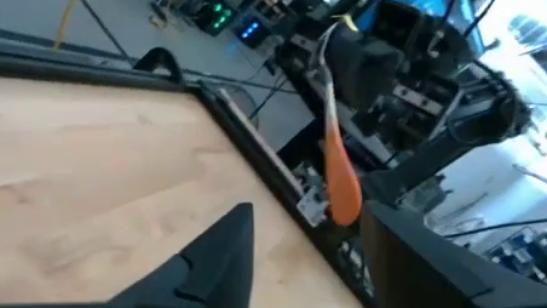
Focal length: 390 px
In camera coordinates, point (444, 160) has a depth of 656 millimetres.
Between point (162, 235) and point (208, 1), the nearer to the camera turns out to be point (162, 235).
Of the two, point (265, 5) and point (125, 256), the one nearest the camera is point (125, 256).
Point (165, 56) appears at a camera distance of 656 millimetres.
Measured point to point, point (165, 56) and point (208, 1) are 4106 millimetres apart.
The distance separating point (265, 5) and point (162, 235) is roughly 4513 millimetres.
